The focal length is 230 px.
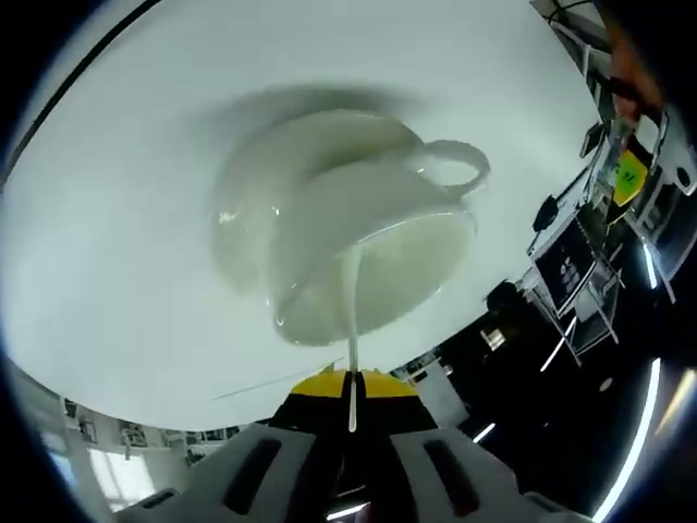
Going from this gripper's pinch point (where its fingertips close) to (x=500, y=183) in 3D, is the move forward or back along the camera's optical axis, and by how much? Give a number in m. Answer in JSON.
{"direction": "forward", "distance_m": 0.090}

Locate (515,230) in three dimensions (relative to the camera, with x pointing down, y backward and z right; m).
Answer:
(-0.065, -0.370, 0.324)

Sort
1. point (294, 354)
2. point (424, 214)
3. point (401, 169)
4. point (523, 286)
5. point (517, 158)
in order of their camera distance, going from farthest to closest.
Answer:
point (523, 286), point (294, 354), point (517, 158), point (401, 169), point (424, 214)

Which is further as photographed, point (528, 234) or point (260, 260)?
point (528, 234)

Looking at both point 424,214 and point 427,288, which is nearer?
point 424,214

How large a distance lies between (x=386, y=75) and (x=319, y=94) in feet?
0.123

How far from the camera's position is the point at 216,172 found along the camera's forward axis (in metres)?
0.093

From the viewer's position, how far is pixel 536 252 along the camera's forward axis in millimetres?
567

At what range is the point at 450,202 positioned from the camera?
0.069 m

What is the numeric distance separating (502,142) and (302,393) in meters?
0.250

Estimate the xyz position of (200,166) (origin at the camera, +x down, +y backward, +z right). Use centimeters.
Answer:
(-4.7, -8.6, -7.3)

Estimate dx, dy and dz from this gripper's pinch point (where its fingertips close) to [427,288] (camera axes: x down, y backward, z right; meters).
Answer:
(-0.040, -0.006, 0.034)

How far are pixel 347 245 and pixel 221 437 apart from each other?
459.4cm

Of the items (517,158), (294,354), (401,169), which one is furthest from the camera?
(294,354)

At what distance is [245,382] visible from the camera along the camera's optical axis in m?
0.330

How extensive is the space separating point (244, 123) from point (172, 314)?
158 millimetres

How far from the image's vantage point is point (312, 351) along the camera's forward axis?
329 mm

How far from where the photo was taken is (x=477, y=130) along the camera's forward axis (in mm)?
142

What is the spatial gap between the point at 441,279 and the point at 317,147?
97 mm

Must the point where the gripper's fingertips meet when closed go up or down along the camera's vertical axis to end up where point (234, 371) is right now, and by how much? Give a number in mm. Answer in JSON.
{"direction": "down", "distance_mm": 100}

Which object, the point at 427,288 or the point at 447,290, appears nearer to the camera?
the point at 427,288

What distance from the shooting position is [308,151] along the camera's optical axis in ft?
0.297

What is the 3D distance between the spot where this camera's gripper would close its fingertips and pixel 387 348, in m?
0.454

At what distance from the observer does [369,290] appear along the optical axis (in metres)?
0.138

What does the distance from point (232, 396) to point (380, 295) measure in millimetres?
427

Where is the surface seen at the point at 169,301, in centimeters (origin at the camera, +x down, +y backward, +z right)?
(2.9, -13.3, -14.0)

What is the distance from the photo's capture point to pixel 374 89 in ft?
0.311
